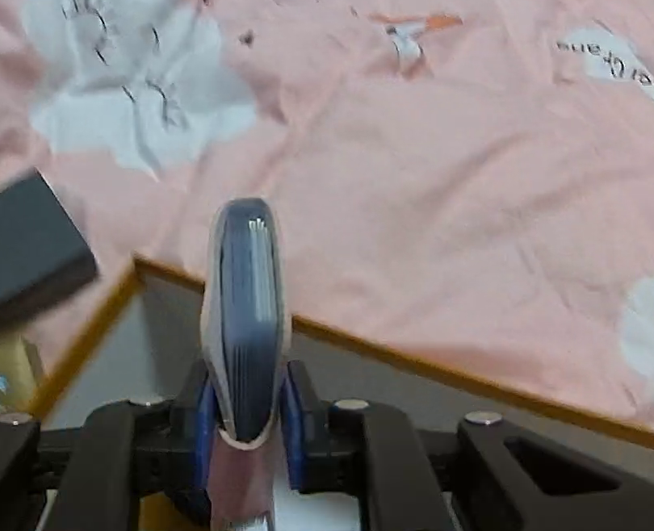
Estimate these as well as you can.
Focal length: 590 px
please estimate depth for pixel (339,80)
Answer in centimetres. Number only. 42.7
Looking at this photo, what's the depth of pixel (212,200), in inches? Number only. 15.4
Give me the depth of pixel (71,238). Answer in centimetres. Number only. 32.3
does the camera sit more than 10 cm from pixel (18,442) nope
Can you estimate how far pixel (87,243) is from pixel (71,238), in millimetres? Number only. 10
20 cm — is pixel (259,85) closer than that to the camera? nope
